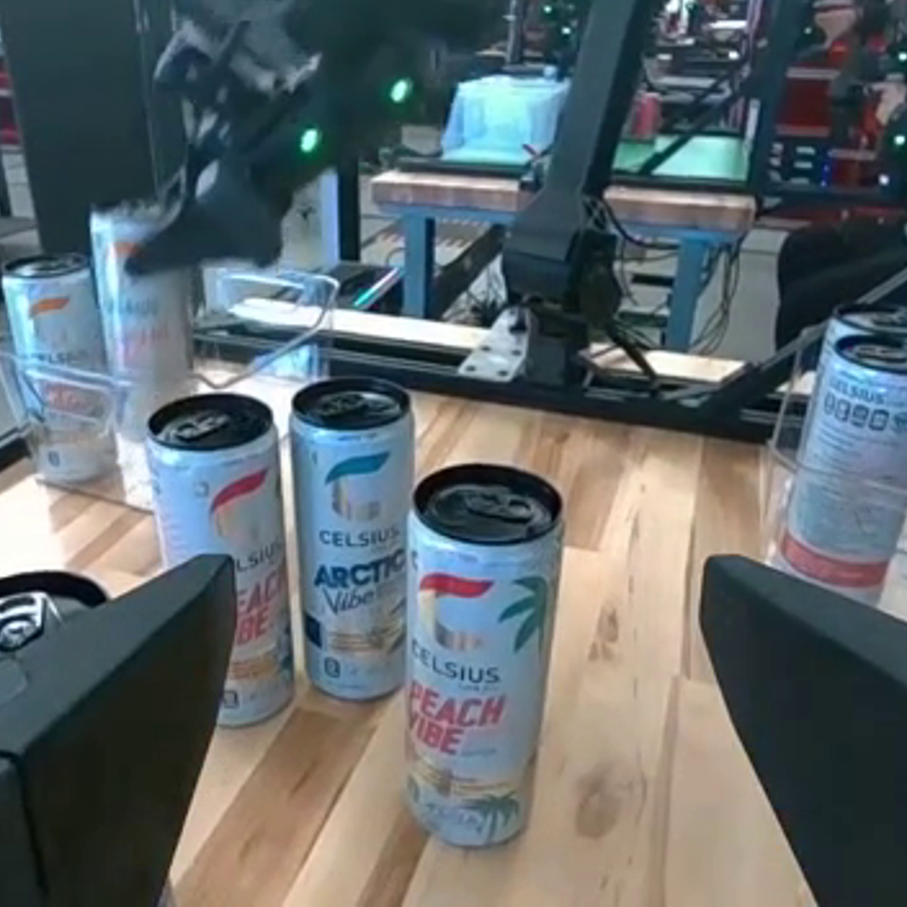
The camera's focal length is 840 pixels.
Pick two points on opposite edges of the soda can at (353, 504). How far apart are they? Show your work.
Real span ≈ 16.0 cm
Edges: (353, 380), (353, 699)
Span in the image = 699 − 380 = 319 px
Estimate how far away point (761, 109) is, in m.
1.769
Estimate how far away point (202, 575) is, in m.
0.097
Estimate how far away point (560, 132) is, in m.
0.658
